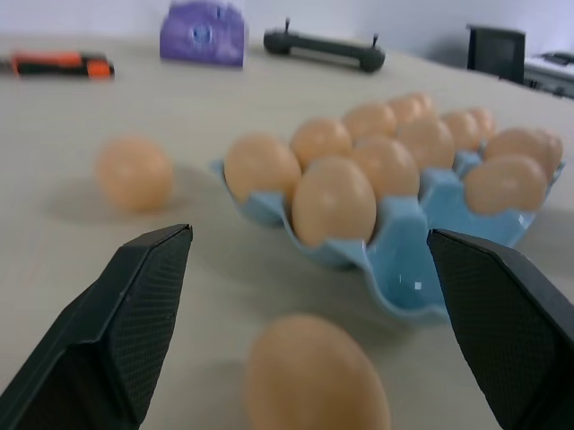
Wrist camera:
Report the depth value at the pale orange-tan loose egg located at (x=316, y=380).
I'd say 0.101 m.
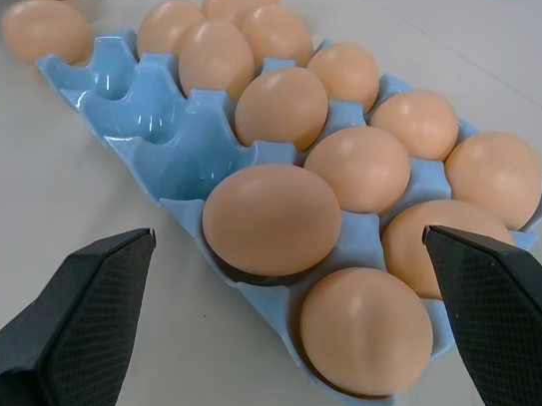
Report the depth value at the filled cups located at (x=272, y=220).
I'd say 0.129 m.
